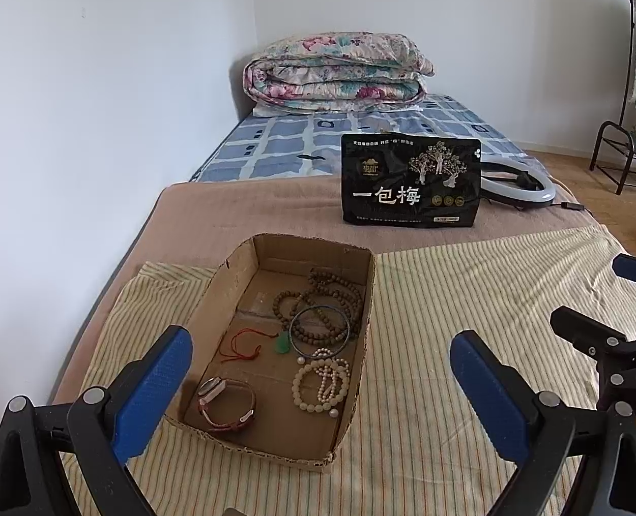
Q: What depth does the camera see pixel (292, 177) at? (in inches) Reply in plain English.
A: In this image, the depth of pixel (292, 177) is roughly 26.2 in.
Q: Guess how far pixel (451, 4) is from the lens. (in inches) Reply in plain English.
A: The photo places pixel (451, 4) at a depth of 44.9 in.
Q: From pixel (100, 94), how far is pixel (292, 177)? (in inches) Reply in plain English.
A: The distance separating pixel (100, 94) and pixel (292, 177) is roughly 17.1 in.
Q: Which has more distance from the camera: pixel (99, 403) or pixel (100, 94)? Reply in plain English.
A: Looking at pixel (100, 94) and pixel (99, 403), the one further back is pixel (100, 94).
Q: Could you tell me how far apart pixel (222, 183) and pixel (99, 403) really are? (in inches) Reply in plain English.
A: The 3D distance between pixel (222, 183) and pixel (99, 403) comes to 25.9 in.
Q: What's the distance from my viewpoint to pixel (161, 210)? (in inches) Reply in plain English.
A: The depth of pixel (161, 210) is 23.0 in.
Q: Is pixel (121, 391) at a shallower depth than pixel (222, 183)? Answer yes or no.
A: Yes.
